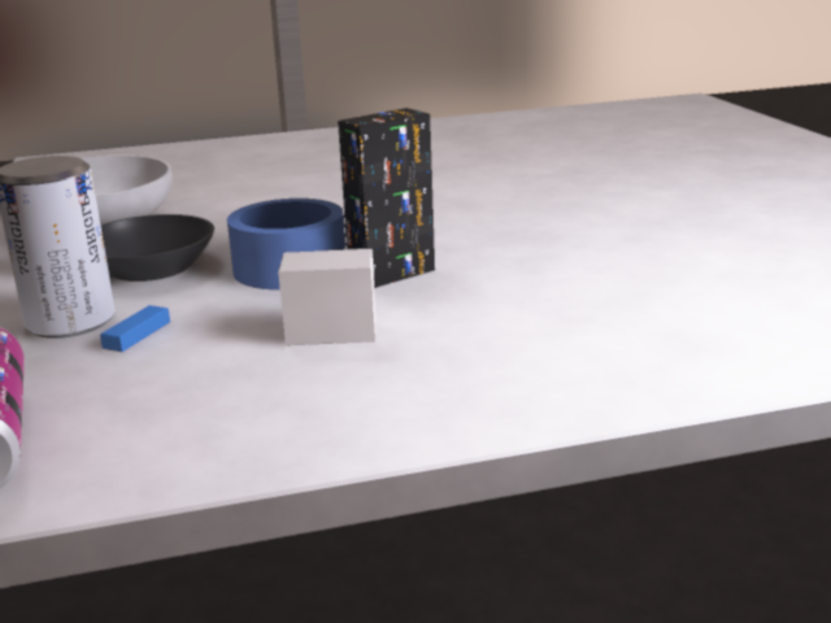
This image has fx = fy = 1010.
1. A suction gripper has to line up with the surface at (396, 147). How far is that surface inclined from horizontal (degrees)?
90
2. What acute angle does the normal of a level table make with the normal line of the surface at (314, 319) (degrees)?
90
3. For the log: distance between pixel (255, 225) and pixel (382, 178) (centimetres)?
14.4
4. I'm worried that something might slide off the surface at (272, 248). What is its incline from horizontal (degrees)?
90
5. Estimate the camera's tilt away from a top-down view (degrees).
67
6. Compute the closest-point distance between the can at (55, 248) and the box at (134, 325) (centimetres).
2.3
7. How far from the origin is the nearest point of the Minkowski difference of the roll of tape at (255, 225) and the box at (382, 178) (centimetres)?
1.1
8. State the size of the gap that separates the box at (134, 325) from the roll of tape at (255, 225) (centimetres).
8.4
